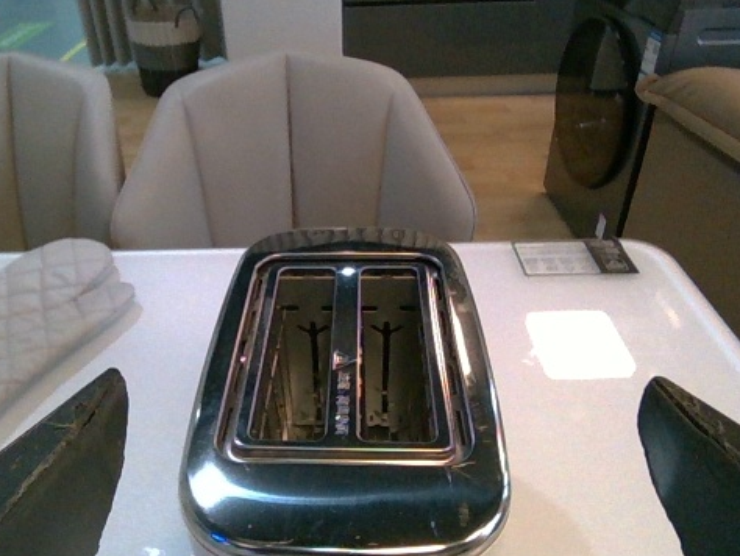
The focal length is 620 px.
Out of the point at (114, 292) and the point at (359, 185), which one is the farther away? Answer: the point at (359, 185)
Say the depth of the point at (27, 491). Answer in millimetres. Answer: 70 millimetres
What's the range from the camera to the point at (428, 406), in millimetres? Answer: 322 millimetres
Along the viewing direction, how far away is the point at (430, 350), in millimetres? Answer: 351 millimetres
